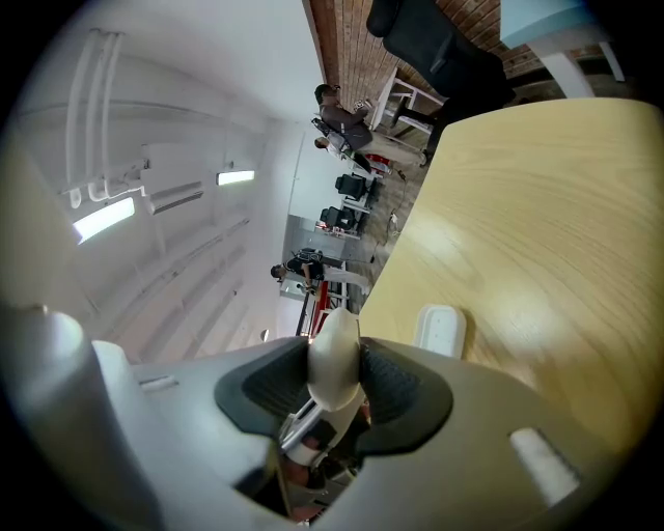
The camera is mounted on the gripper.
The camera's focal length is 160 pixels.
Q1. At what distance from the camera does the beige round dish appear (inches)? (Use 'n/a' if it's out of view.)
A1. n/a

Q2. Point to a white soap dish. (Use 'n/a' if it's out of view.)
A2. (439, 329)

